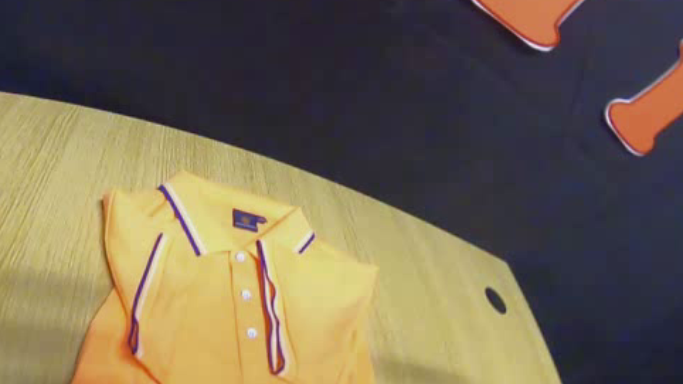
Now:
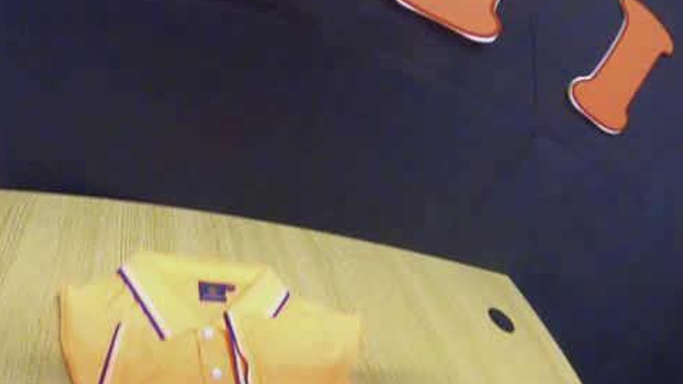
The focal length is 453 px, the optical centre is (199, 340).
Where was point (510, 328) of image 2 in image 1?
[503, 310]
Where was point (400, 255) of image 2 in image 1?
[413, 223]
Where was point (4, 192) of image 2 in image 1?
[52, 102]
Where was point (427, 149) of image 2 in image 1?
[462, 131]
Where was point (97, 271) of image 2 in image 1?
[137, 185]
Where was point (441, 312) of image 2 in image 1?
[444, 282]
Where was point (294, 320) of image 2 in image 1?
[317, 260]
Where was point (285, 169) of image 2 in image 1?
[329, 123]
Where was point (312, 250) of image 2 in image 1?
[336, 202]
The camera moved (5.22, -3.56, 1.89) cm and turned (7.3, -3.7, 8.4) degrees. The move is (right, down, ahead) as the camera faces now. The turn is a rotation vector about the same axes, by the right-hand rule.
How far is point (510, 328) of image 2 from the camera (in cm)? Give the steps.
In image 1: (503, 310)
Lens distortion: too large to triangulate
Depth by eye ≈ 60.9 cm
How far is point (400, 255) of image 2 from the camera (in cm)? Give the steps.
In image 1: (413, 223)
Lens distortion: too large to triangulate
Depth by eye ≈ 64.9 cm
